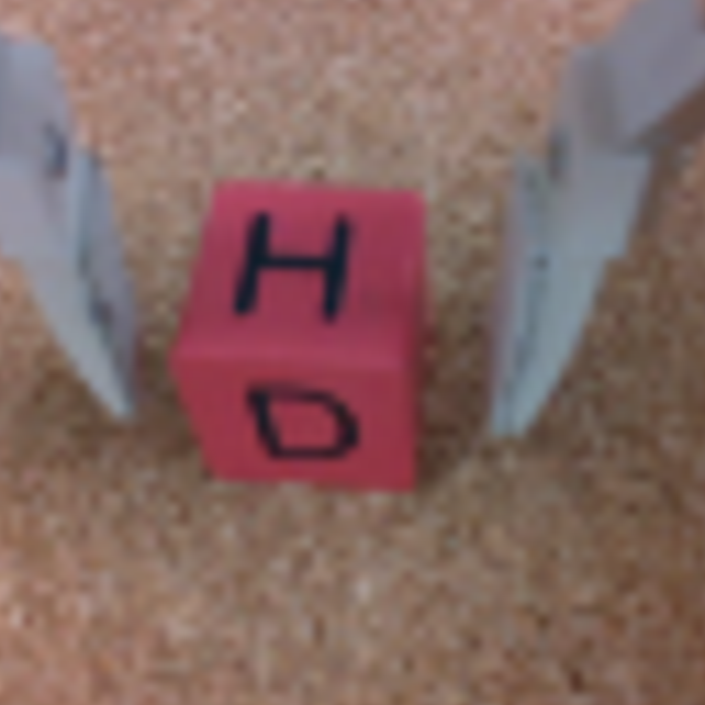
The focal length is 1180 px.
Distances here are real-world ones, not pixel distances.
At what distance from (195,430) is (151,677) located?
0.038 meters

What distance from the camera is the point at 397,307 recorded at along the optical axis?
16.7 centimetres

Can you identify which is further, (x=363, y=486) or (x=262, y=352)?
(x=363, y=486)

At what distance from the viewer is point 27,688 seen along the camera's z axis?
178 millimetres

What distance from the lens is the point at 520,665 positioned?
17.4 centimetres

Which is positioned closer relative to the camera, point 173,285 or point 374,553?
point 374,553

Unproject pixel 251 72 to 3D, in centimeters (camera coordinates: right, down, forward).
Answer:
(-2.2, -6.2, 26.3)

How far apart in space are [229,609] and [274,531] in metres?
0.015

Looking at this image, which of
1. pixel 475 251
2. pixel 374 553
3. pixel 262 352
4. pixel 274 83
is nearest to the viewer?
pixel 262 352

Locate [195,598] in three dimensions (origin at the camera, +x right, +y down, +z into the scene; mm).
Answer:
(-25, 39, 185)

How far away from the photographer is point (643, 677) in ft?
0.561

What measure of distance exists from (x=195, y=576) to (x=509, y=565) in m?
0.050

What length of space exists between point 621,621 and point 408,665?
1.28 inches

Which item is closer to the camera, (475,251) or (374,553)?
(374,553)

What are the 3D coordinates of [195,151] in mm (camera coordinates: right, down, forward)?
(-33, -43, 249)

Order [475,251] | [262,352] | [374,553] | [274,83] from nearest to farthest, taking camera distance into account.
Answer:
[262,352] < [374,553] < [475,251] < [274,83]

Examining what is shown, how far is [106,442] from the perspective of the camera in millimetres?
205

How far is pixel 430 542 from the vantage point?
18.7cm

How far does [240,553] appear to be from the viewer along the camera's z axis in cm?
18.9

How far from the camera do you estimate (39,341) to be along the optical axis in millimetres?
221

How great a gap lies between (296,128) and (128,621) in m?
0.114

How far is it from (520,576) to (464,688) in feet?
0.066

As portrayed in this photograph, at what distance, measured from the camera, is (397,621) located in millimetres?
180
